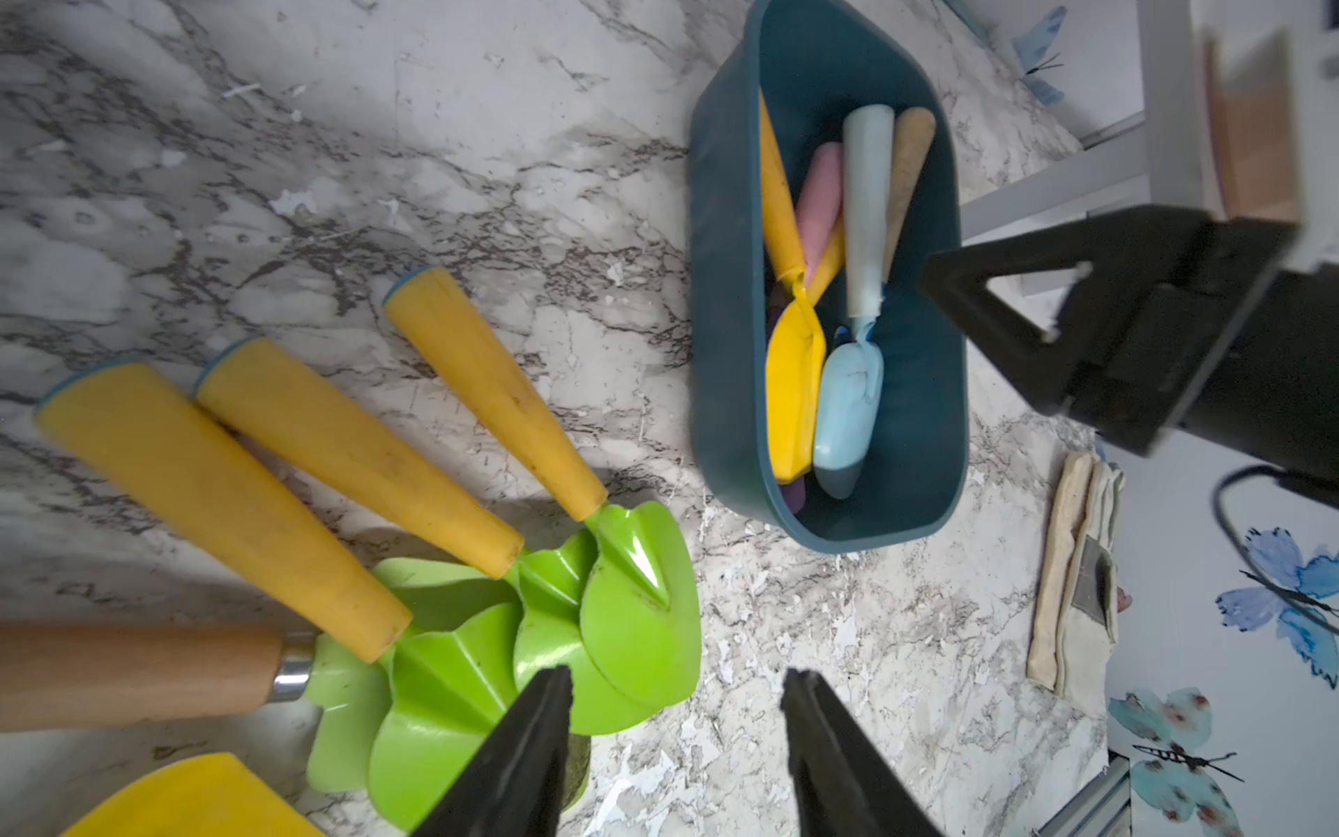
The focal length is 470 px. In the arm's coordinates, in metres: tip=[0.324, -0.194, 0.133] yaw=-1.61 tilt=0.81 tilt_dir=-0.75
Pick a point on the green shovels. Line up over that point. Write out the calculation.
Green shovels: pixel (624, 609)
Where the gripper would land: (534, 602)
Error right in the picture ≈ 0.036 m
Error up in the picture ≈ -0.008 m
Picture right, in the arm's axes = (cos(yaw), sin(yaw)) = (cos(-1.61), sin(-1.61)) = (-0.039, -0.999)
Picture up, in the arm's axes = (-sin(yaw), cos(yaw)) = (0.999, -0.039)
Move = error right × picture right + error up × picture up = 0.036 × (-0.039, -0.999) + (-0.008) × (0.999, -0.039) = (-0.009, -0.036) m
Target = tip + move = (0.324, -0.194) + (-0.009, -0.036) = (0.315, -0.230) m
Distance to move = √((-0.009)² + (-0.036)²) = 0.037 m
Lined up to begin with (within 0.02 m)? 0.037 ≥ 0.02, so no
